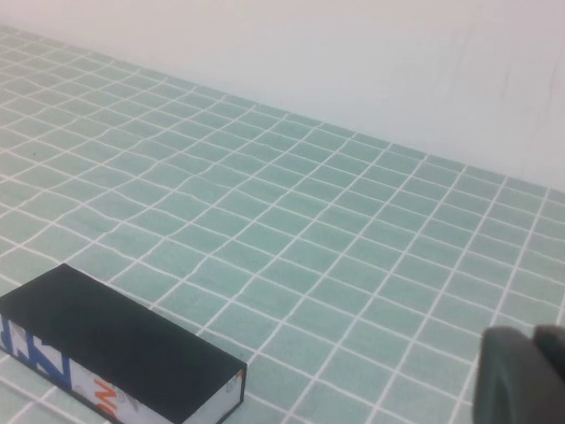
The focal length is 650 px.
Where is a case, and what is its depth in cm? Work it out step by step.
Position in the image: (119, 357)
Endpoints: (20, 287), (221, 421)
Size in the image = sqrt((221 - 20)^2 + (421 - 287)^2) = 242 px
Actual size: about 17.2 cm
Depth = focal length * actual size / size in the image = 650 * 17.2 / 242 = 46.2 cm
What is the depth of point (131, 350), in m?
0.433
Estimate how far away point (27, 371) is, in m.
0.461
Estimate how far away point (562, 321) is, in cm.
57.7
